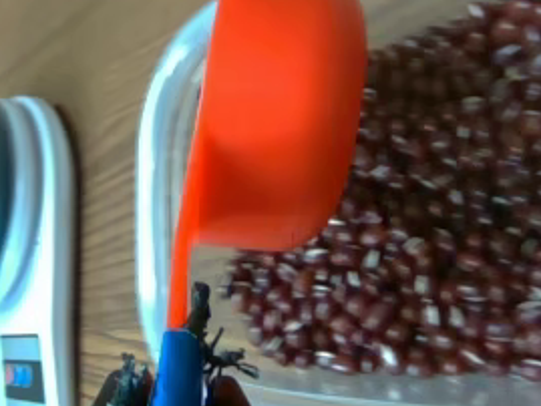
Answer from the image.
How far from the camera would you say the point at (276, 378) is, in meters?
0.195 m
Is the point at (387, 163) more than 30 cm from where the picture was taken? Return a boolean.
False
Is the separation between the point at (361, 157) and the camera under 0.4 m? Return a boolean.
True
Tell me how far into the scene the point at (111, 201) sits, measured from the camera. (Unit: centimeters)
36.4 cm
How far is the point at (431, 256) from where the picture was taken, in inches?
7.0 in
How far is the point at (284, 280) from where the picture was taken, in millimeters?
198 mm
